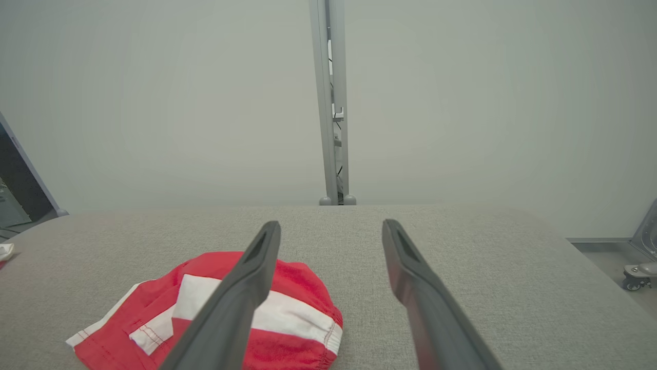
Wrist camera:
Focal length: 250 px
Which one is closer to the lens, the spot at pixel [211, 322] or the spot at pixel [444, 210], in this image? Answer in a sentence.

I'd say the spot at pixel [211, 322].

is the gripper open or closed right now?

it's open

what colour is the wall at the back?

pale grey-green

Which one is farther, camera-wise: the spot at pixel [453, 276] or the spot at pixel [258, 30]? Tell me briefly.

The spot at pixel [258, 30].

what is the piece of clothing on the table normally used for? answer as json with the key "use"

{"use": "wearing on the body"}

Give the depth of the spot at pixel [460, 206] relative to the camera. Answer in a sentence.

The camera is 18.6 inches from the spot at pixel [460, 206].

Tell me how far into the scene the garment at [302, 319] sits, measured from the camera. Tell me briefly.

Close to 8.0 inches.

